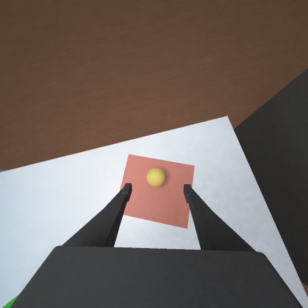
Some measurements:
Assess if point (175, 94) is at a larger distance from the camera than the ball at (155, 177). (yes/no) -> Yes
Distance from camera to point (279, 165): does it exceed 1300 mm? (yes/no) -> No
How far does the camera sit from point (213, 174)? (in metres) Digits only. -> 0.499
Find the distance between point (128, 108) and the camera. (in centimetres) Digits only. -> 160.8
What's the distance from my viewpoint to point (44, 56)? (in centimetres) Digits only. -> 187.2
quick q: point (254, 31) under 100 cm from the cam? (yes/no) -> No
